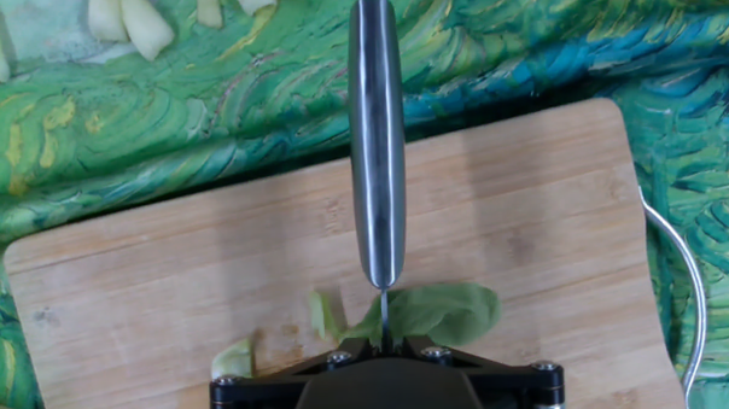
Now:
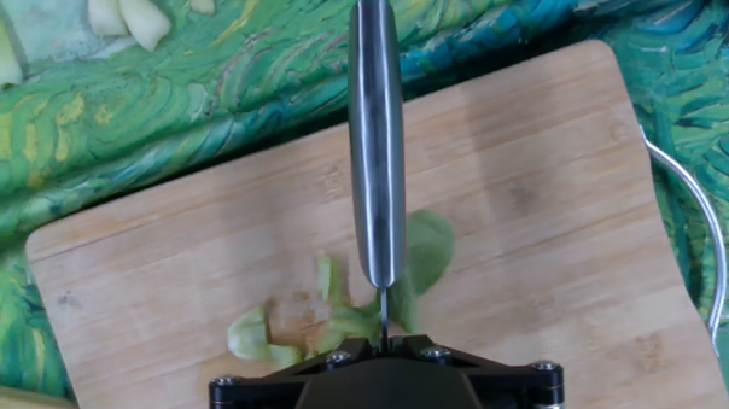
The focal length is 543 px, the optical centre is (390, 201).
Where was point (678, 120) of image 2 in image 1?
[675, 182]
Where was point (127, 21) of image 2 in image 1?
[127, 26]
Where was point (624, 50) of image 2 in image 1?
[630, 108]
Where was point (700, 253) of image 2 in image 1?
[682, 312]
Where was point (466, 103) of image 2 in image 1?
[473, 148]
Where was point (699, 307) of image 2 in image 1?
[675, 363]
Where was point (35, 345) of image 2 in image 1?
[6, 358]
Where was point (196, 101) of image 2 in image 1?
[194, 117]
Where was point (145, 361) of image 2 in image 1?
[123, 384]
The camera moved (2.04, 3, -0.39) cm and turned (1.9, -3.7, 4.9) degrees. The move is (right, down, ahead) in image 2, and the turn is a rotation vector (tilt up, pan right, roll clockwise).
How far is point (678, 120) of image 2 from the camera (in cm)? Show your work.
In image 1: (675, 182)
Lens distortion: small
Without the rotation = (675, 182) rotated by (-1.9, 3.7, -4.9) degrees = (719, 173)
Parallax in y = 173 - 120 = 53 px
Pixels from centre = 173 - 201 = -28 px
Depth = (focal length × move down - pixels from centre × move ahead) / parallax = (543 × 3 - (-28) × (-0.39)) / 53 = (1629 - 10.92) / 53 = 1618.08 / 53 = 30.5 cm
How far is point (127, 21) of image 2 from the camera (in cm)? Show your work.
In image 1: (127, 26)
Lens distortion: small
Without the rotation = (127, 26) rotated by (-1.9, 3.7, -4.9) degrees = (159, 71)
Parallax in y = 71 - 21 = 50 px
Pixels from centre = 71 - 201 = -130 px
Depth = (focal length × move down - pixels from centre × move ahead) / parallax = (543 × 3 - (-130) × (-0.39)) / 50 = (1629 - 50.7) / 50 = 1578.3 / 50 = 31.6 cm
